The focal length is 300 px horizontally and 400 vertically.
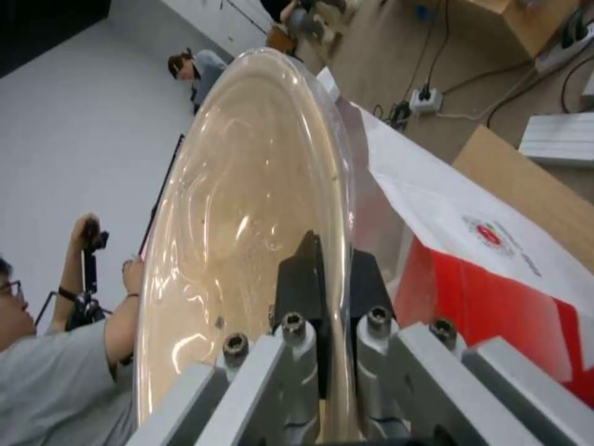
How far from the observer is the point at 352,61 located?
9.052 ft

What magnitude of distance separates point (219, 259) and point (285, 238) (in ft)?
0.200

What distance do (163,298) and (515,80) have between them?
5.355 ft

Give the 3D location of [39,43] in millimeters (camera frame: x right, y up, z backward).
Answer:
(-3507, 1856, -4040)

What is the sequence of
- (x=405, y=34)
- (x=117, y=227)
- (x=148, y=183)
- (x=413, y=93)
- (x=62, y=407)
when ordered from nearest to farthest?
(x=62, y=407), (x=413, y=93), (x=405, y=34), (x=117, y=227), (x=148, y=183)

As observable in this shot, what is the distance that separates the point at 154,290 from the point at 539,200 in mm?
500

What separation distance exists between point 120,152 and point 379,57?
3.267 m

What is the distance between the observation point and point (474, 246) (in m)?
0.242

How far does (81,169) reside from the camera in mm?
3401

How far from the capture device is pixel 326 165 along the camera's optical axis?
0.125 m

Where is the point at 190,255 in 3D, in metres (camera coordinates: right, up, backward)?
(-0.079, -0.017, -0.222)

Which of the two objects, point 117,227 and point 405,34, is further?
point 117,227

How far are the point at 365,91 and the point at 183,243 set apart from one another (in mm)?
2415

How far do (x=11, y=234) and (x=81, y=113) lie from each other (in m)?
1.605

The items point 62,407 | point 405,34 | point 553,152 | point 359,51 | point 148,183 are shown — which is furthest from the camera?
point 148,183

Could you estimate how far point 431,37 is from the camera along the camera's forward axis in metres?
1.889

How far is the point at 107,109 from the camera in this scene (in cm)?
406.1

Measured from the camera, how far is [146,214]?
11.529ft

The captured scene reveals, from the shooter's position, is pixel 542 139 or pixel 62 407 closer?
pixel 62 407

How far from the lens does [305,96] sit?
5.46 inches

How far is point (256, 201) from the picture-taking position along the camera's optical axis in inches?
7.86

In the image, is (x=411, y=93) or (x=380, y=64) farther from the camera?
(x=380, y=64)

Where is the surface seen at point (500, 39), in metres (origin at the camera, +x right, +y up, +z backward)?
(0.930, 0.639, -1.365)
